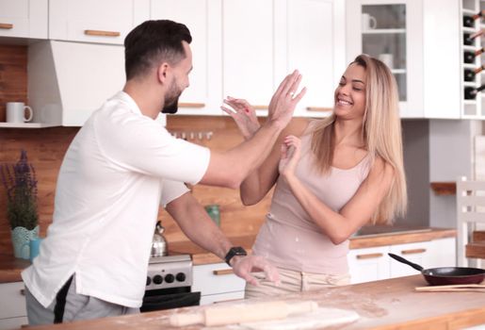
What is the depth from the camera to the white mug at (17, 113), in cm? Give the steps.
Opposite edges: (5, 112), (33, 112)
Physical size across the line of sight ≈ 13.4 cm
Size in pixels = 33 − 5 = 28 px
Focal length ≈ 790 px
Depth = focal length × physical size / size in pixels = 790 × 13.4 / 28 = 378.1 cm
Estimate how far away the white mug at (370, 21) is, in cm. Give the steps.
Opposite edges: (366, 13), (366, 31)
Physical size across the line of sight ≈ 11.8 cm
Size in pixels = 31 − 13 = 18 px
Depth = focal length × physical size / size in pixels = 790 × 11.8 / 18 = 517.9 cm
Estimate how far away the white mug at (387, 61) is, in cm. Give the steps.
Opposite edges: (390, 53), (391, 69)
Physical size across the line of sight ≈ 10.4 cm
Size in pixels = √((391 − 390)² + (69 − 53)²) = 16 px
Depth = focal length × physical size / size in pixels = 790 × 10.4 / 16 = 513.5 cm
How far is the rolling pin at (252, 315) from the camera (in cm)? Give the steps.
Opposite edges: (168, 319), (318, 304)
Physical size across the line of sight ≈ 37.3 cm
Size in pixels = √((318 − 168)² + (319 − 304)²) = 151 px
Depth = focal length × physical size / size in pixels = 790 × 37.3 / 151 = 195.1 cm
